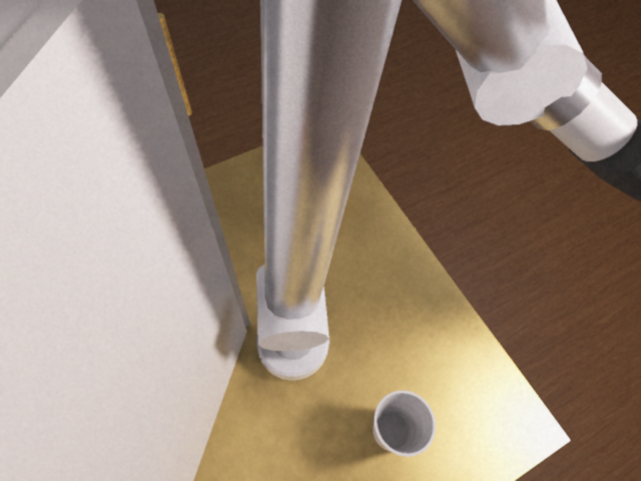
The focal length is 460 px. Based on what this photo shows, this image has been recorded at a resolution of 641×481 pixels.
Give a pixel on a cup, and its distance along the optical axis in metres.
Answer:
(404, 424), 0.667 metres

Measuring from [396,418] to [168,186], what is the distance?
0.505 metres

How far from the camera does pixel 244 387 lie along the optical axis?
2.251 ft

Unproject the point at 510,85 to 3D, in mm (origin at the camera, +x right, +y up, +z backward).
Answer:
(146, 119, -355)

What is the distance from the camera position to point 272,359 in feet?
2.206

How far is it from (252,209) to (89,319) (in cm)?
57.5

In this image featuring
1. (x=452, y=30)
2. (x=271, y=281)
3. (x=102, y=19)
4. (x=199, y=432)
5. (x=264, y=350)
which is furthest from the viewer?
(x=264, y=350)

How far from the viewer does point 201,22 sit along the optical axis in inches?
97.28

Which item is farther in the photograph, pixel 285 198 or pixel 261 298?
pixel 261 298

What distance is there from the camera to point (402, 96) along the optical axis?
2.273m

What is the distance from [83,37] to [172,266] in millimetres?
197

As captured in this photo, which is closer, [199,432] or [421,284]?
[199,432]

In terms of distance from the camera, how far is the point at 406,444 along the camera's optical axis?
0.646m

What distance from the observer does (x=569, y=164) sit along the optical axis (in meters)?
2.113

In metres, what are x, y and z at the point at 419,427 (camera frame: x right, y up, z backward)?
(0.134, -0.254, -0.627)

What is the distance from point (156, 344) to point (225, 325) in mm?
210

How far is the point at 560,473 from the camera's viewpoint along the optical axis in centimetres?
150.5

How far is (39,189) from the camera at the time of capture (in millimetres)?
200
